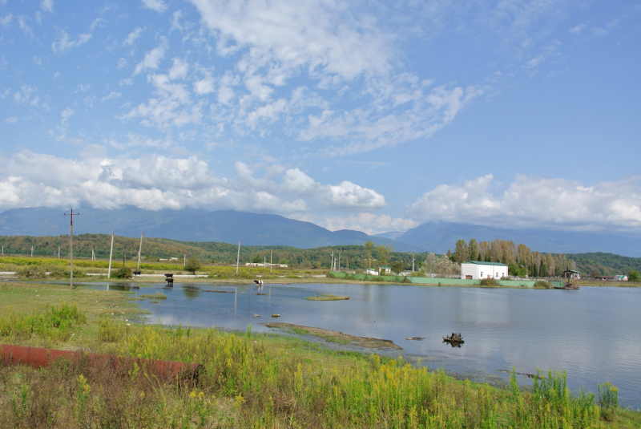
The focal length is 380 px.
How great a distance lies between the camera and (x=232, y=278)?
6775cm

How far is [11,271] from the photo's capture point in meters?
53.3

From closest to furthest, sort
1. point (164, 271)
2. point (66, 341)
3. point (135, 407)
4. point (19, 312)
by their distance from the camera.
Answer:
point (135, 407), point (66, 341), point (19, 312), point (164, 271)

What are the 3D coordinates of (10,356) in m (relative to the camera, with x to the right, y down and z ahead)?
(-6.53, 2.98, 8.07)

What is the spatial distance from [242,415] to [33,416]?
2.69m

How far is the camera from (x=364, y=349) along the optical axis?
17.6 m

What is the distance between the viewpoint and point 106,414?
17.0 ft

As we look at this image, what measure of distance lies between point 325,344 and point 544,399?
11633 mm

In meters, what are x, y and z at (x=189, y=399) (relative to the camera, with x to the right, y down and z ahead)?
(-2.08, 2.94, 6.10)

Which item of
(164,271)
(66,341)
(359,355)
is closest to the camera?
(66,341)

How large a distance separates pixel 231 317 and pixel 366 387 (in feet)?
68.8

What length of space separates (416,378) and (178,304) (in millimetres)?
28482

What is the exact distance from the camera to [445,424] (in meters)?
5.41

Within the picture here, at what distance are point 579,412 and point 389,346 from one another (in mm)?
12891

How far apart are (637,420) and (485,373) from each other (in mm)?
5929

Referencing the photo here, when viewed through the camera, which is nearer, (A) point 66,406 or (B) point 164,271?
(A) point 66,406

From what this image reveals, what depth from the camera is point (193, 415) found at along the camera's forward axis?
5.99 m

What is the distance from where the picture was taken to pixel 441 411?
5.98 m

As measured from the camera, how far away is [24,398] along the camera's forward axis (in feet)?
17.5

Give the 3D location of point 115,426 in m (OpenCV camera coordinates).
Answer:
(-2.69, 2.79, 5.05)

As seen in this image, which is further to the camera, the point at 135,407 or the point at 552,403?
the point at 552,403

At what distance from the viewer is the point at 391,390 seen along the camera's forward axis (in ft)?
20.8
